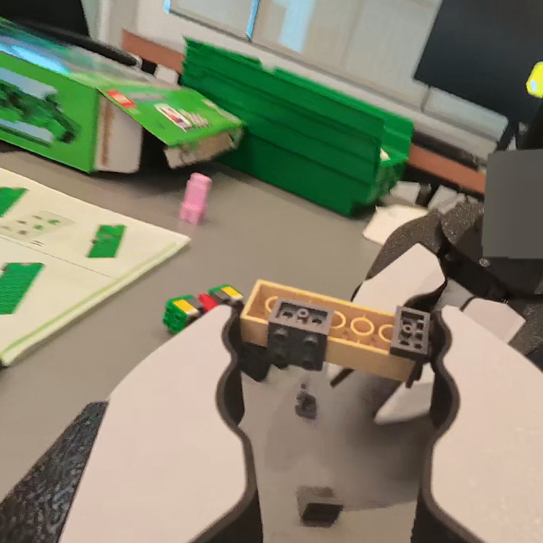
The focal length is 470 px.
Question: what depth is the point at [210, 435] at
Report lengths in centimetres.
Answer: ~8.2 cm

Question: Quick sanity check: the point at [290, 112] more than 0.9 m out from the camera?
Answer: no

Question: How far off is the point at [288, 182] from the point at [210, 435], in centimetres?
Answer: ~58.8 cm

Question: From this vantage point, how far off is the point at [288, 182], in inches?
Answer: ~25.7 in

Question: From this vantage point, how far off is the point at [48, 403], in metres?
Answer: ~0.212 m

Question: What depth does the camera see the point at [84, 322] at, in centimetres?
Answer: ~27.2 cm

